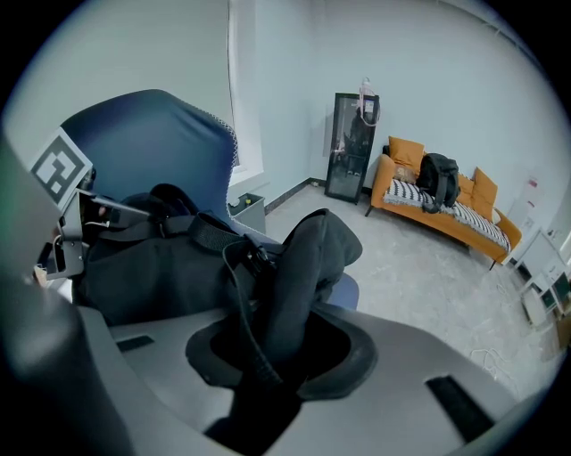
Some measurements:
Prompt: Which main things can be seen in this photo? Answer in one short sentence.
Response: There is a dark blue chair with black fabric or a bag on it, a dark glass-fronted cabinet, and an orange sofa with cushions and a black backpack.

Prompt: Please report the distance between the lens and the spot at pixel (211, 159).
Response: around 10.2 in

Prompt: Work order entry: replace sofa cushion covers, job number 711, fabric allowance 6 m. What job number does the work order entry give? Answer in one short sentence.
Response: The job number is 711.

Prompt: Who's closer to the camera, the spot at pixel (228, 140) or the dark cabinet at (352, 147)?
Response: the spot at pixel (228, 140)

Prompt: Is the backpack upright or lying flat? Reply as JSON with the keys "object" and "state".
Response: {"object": "backpack", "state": "upright"}

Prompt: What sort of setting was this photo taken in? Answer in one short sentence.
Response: It was taken indoors, in a room with pale walls and a light grey floor.

